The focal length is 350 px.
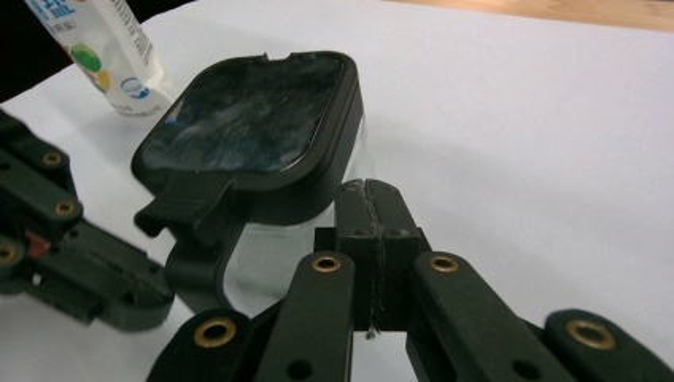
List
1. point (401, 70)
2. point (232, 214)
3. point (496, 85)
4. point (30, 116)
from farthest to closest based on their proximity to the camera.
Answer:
point (30, 116), point (401, 70), point (496, 85), point (232, 214)

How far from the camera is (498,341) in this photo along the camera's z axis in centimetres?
5.1

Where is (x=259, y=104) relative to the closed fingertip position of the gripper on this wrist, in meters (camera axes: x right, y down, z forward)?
(-0.037, -0.038, 0.015)

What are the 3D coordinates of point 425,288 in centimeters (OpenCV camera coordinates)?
(1.7, 1.9, 6.5)

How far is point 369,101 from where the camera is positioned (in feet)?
0.840

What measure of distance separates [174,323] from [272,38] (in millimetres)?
290

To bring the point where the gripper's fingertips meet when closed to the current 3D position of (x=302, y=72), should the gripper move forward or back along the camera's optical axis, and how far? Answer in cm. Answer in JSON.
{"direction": "forward", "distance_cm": 2.4}

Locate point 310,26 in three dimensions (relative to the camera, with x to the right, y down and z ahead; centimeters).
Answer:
(-2.7, -17.1, 35.9)

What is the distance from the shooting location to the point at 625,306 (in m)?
0.137

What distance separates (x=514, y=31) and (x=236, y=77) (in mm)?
243

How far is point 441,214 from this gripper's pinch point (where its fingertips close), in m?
0.084

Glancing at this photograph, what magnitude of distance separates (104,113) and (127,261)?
285 mm

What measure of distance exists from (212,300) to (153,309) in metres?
0.033

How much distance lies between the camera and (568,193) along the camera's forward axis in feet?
0.570

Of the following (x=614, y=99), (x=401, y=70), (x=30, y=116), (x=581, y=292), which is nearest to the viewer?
(x=581, y=292)

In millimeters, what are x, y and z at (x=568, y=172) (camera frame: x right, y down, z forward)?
(123, -9, 181)

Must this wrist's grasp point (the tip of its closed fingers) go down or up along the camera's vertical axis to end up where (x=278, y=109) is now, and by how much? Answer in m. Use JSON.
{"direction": "up", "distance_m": 0.036}

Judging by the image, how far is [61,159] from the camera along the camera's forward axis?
0.123 metres

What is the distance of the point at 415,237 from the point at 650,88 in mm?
228

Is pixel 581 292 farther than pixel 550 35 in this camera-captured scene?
No

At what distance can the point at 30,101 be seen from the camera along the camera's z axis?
38.5 cm

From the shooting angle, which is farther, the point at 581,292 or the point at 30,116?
the point at 30,116

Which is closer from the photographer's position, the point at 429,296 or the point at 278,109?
the point at 429,296

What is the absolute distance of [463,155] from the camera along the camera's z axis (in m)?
0.204

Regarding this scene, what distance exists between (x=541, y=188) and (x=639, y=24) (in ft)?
0.713

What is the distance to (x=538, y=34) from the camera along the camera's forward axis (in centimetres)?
26.7

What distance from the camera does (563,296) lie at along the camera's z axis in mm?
144
